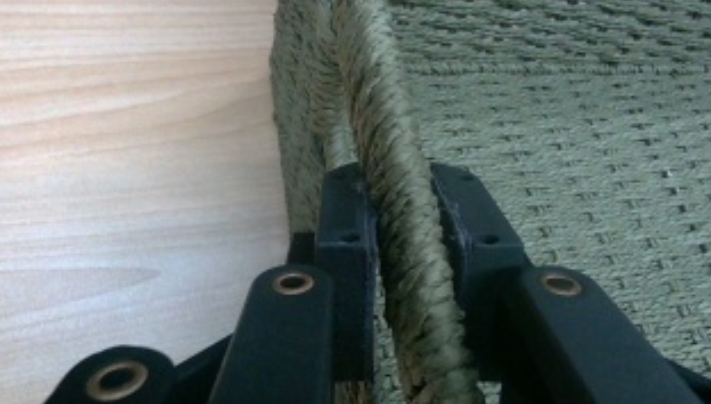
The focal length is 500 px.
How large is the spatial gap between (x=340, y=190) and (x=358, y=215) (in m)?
0.01

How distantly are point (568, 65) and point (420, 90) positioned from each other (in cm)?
8.9

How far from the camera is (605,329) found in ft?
0.21

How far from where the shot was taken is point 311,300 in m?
0.07

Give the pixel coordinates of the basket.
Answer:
[404, 192]

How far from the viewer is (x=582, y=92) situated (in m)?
0.26

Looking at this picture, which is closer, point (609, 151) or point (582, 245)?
point (582, 245)

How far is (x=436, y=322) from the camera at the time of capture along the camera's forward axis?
0.07 m

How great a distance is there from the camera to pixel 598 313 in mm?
66

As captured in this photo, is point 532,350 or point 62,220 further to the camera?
point 62,220

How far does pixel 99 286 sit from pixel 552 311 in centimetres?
15.7

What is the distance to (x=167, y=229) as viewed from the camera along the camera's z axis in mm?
188

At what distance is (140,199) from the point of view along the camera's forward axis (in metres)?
0.19

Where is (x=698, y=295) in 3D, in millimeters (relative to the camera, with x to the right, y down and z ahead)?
(149, 41, 216)

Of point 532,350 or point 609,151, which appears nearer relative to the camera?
point 532,350

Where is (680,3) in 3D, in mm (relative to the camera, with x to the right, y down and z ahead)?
(159, -97, 240)

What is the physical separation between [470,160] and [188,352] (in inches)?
5.56

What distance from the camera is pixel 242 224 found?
19.5 cm
